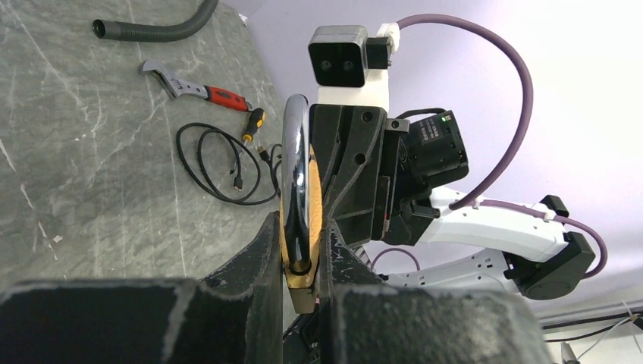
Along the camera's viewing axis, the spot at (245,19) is 903 mm out.
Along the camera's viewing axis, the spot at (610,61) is 624 mm out.
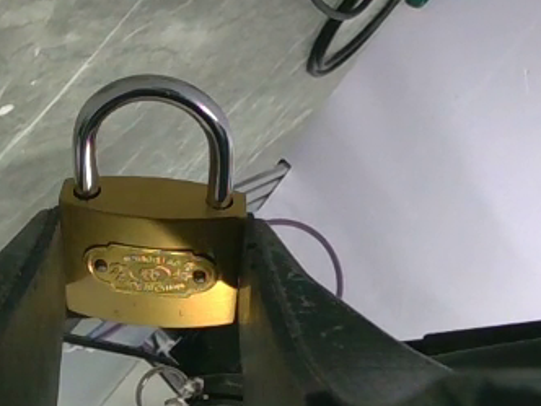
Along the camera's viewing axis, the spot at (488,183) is 762 mm out.
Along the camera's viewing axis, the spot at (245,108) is 526 mm out.
